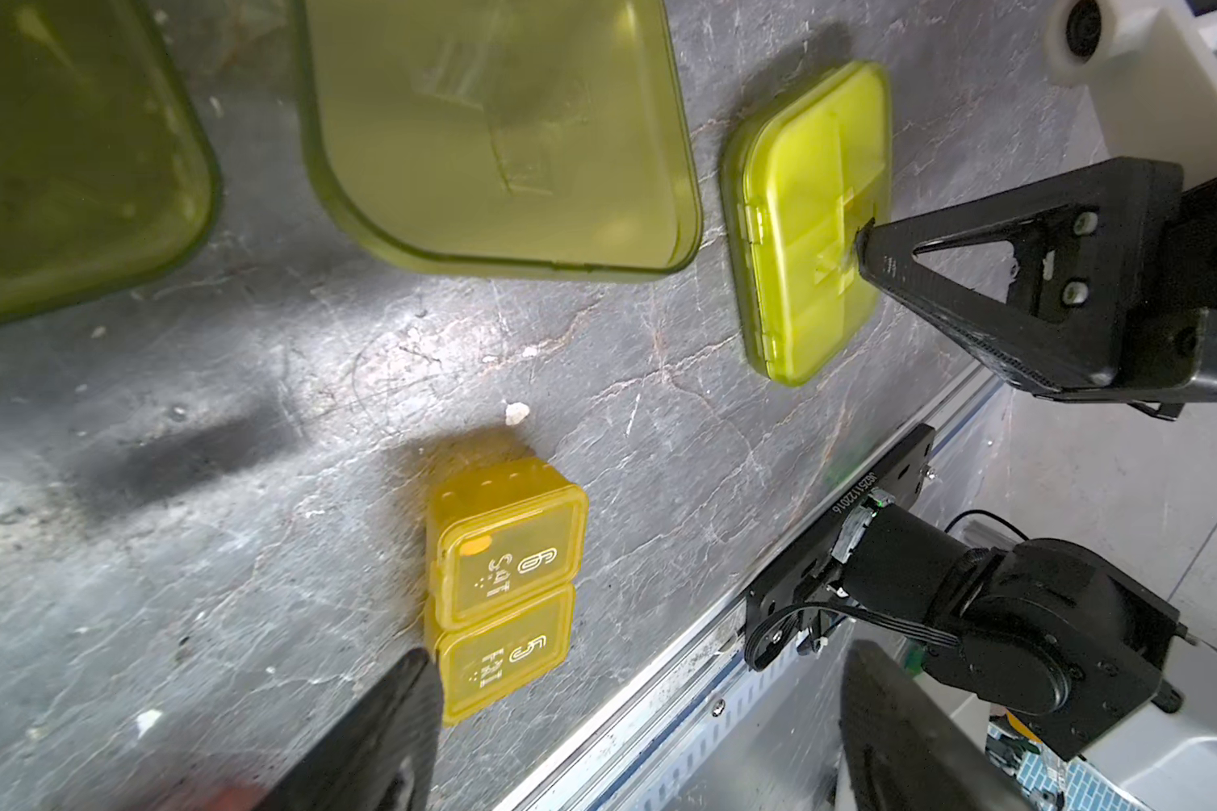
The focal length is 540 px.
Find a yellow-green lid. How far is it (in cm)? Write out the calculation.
Position in the image: (806, 160)
Edges: (806, 90), (806, 381)
Span in the image = 381 - 90 = 291 px
Physical span ≈ 9.5 cm
Distance = focal length · physical span / span in the image = 540 · 9.5 / 291 = 17.6 cm
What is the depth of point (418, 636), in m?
0.154
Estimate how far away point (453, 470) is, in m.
0.143
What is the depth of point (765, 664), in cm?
31.8
